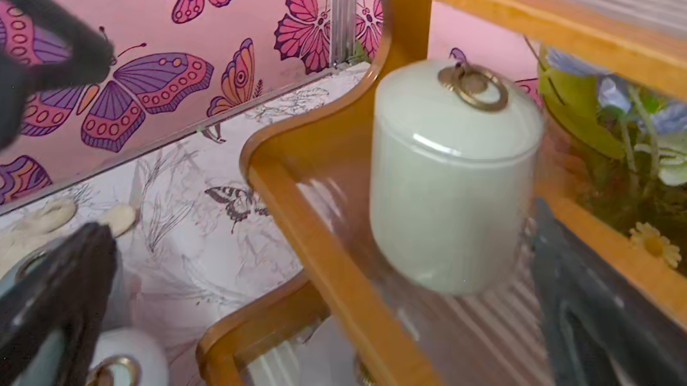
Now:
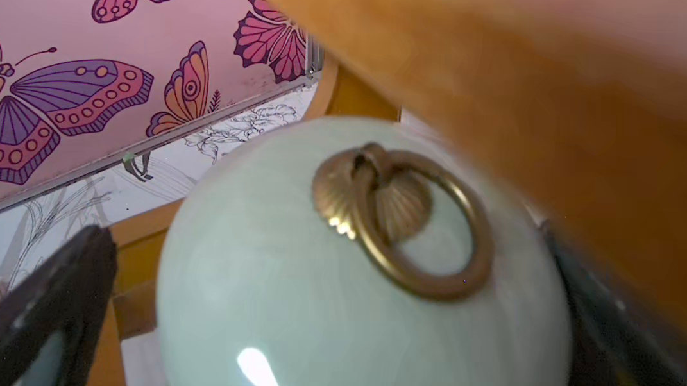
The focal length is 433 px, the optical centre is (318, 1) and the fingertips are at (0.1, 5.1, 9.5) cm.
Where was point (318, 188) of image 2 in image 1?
[440, 77]
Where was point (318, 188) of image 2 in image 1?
[440, 77]
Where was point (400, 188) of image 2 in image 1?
[473, 77]
